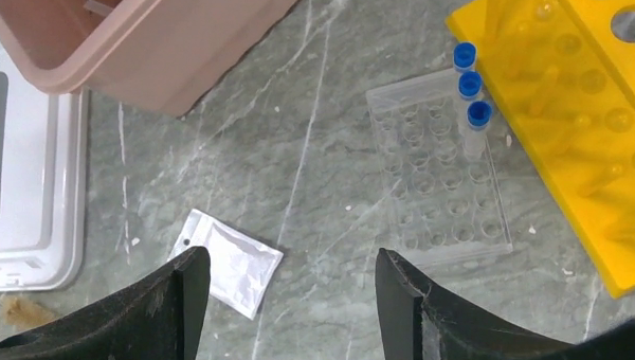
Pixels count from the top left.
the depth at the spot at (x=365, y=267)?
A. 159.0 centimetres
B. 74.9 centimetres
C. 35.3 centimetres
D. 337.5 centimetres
C.
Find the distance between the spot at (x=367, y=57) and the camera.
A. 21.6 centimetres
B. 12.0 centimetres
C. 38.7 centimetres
C.
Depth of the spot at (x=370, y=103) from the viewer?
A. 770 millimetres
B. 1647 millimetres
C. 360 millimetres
C.
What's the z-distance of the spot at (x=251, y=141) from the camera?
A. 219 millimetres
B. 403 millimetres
B.
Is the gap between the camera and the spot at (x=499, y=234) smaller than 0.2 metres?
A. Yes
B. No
B.
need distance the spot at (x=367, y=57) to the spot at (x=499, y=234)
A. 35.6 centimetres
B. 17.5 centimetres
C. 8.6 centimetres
B.
